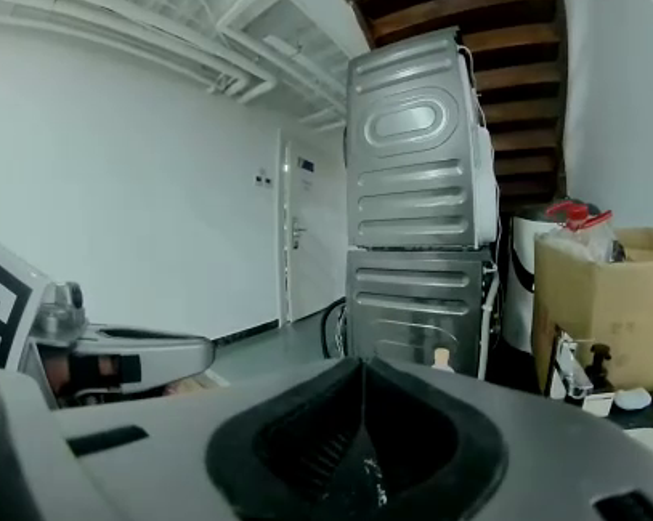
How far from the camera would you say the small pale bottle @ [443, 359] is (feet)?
1.5
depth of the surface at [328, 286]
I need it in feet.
10.1
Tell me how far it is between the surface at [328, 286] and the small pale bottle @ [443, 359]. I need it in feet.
8.7
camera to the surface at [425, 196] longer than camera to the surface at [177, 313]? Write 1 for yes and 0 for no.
0
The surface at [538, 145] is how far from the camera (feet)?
4.3
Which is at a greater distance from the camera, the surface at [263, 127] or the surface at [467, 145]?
surface at [263, 127]
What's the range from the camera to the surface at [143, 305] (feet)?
5.3
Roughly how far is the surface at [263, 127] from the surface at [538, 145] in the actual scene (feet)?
8.3
